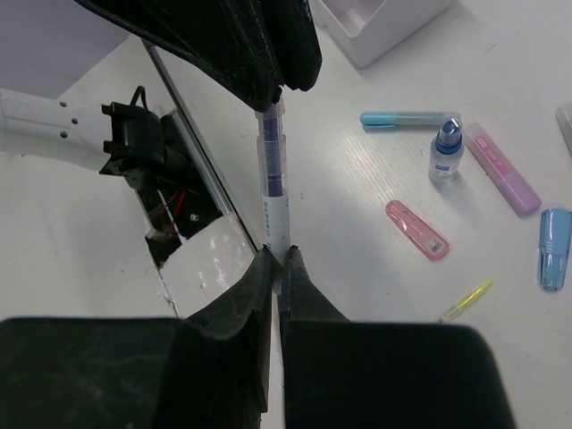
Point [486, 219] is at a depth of 39.2 cm.
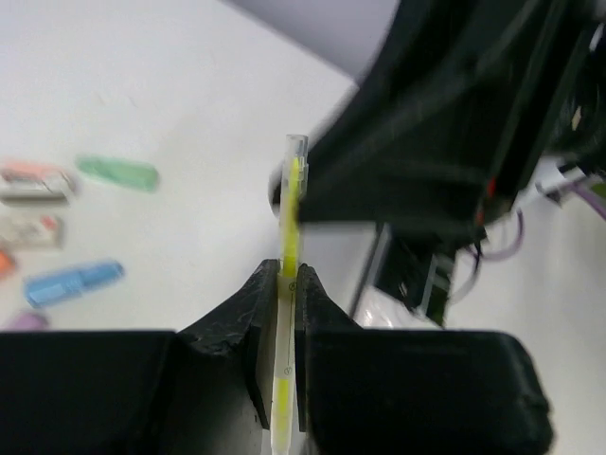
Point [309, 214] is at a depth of 13.3 cm.
